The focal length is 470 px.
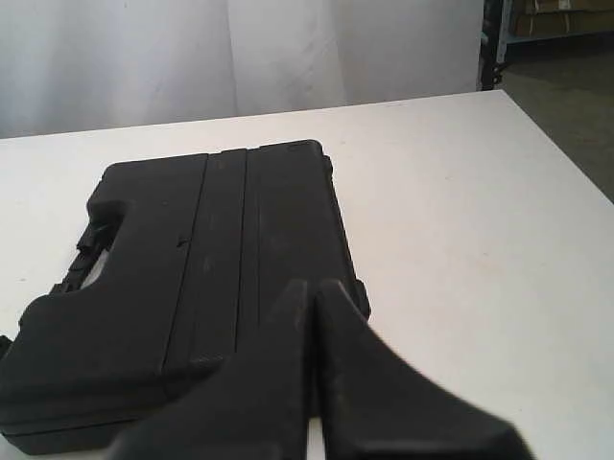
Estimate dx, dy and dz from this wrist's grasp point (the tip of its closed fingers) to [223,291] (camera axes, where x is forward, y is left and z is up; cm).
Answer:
(18.0, 5.4, -1.8)

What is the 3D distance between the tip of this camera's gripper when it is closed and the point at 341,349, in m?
0.04

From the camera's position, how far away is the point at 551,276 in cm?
36.4

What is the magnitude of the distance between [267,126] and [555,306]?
42.3 centimetres

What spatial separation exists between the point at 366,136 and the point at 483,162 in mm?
144

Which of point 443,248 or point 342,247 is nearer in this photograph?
point 342,247

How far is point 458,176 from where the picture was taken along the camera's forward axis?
491mm

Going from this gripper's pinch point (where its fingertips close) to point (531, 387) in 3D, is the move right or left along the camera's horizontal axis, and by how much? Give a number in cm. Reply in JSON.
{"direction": "right", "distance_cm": 13.5}

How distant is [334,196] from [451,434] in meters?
0.33

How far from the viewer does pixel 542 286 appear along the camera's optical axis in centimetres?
35.6

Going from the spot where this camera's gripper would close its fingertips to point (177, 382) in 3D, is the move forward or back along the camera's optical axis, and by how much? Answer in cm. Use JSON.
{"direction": "forward", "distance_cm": 13.5}

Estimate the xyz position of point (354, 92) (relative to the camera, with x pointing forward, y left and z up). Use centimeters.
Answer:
(82.1, -8.4, 20.4)

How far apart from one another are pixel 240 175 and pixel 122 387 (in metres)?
0.21

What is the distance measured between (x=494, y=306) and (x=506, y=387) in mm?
68

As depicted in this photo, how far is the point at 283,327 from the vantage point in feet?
0.30

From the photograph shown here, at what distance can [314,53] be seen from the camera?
2.481 ft

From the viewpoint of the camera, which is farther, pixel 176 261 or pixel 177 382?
pixel 176 261

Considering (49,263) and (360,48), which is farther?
(360,48)

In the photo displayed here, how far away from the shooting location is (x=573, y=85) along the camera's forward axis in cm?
231.9

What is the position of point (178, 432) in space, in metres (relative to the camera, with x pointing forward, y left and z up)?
(0.055, 0.015, -0.026)

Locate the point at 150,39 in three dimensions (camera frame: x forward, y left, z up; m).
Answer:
(0.754, 0.246, 0.269)

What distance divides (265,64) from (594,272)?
56.9cm

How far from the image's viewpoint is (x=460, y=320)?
13.25 inches

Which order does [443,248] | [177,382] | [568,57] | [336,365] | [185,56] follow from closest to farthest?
[336,365] < [177,382] < [443,248] < [185,56] < [568,57]

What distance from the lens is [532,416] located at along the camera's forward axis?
10.80 inches

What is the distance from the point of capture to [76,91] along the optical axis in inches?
31.16

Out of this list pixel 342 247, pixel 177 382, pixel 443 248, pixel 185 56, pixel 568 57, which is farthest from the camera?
pixel 568 57
